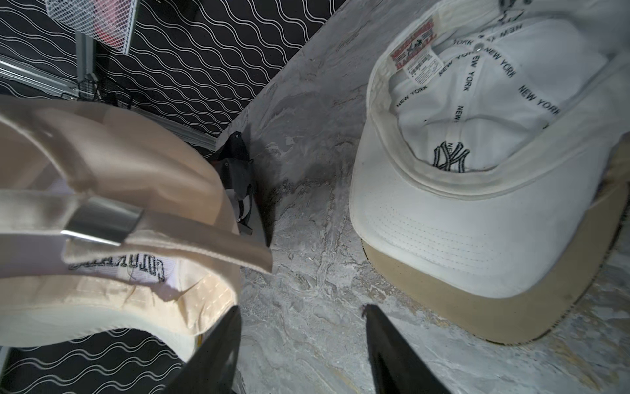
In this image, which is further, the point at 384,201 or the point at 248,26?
the point at 248,26

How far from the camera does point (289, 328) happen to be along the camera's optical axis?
0.384 metres

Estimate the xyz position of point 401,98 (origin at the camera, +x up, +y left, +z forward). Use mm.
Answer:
(102, -112, 255)

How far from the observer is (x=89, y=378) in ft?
1.801

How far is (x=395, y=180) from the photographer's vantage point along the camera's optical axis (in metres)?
0.235

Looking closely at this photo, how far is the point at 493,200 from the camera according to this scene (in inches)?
7.58

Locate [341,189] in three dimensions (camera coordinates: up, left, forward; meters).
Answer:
(0.005, -0.059, 0.360)

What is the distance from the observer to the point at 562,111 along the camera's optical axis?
186mm

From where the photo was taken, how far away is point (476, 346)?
0.204 metres

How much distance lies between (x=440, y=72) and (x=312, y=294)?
331mm

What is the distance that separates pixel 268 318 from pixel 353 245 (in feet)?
0.784

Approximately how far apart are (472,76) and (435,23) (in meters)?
0.070

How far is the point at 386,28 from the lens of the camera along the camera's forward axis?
35.6 cm

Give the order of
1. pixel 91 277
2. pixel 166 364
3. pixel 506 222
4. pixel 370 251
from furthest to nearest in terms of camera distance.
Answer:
pixel 166 364, pixel 370 251, pixel 91 277, pixel 506 222

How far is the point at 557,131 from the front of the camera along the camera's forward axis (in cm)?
18.1

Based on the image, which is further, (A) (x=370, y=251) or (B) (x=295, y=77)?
(B) (x=295, y=77)

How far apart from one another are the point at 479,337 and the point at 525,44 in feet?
0.840
